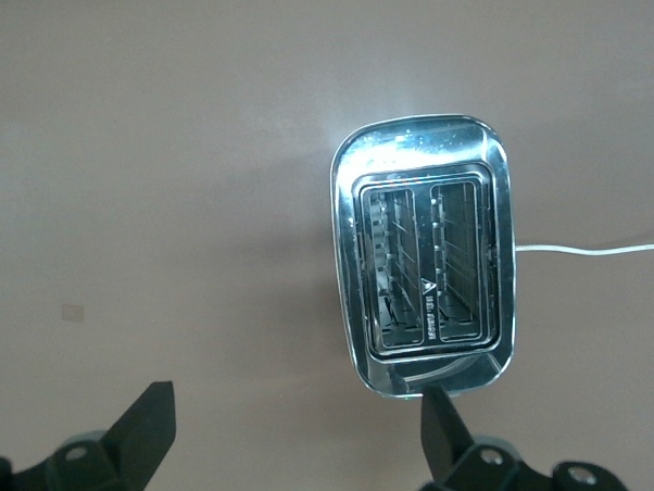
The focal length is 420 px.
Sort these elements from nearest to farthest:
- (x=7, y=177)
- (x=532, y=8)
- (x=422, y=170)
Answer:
(x=422, y=170), (x=532, y=8), (x=7, y=177)

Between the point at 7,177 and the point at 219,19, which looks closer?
the point at 219,19

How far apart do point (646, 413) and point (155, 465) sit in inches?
27.16

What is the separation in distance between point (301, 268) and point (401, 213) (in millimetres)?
201

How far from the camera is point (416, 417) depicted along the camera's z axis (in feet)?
1.922

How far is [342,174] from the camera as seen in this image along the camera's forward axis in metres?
0.355

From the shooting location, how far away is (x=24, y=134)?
1.737 ft

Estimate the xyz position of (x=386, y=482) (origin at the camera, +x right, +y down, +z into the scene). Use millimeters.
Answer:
(85, 342, 603)

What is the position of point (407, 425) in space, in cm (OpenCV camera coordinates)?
(11.3, 25.2, 58.8)

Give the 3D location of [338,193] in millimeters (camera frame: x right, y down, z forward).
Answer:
(10, -44, 360)

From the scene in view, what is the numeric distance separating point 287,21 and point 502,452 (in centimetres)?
52.1

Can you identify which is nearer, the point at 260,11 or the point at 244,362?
the point at 260,11

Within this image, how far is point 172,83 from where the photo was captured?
51.7 centimetres

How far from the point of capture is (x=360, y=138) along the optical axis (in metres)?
0.351

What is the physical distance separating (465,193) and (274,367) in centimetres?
35.5

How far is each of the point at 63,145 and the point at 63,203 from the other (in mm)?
75

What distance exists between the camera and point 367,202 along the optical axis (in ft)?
1.176

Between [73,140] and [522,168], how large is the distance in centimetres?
57.1

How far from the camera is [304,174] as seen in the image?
533mm

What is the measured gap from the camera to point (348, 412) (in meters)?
0.586

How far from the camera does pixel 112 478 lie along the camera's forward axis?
10.6 cm

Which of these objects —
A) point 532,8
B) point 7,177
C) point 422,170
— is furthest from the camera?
point 7,177

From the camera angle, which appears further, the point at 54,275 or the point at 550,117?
the point at 54,275
